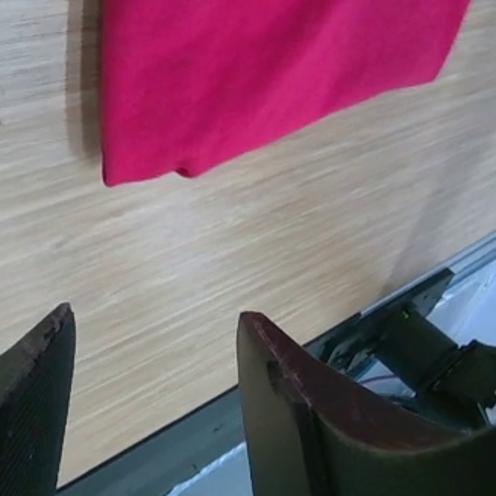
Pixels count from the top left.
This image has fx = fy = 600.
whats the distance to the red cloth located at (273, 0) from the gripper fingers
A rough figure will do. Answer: approx. 12 cm
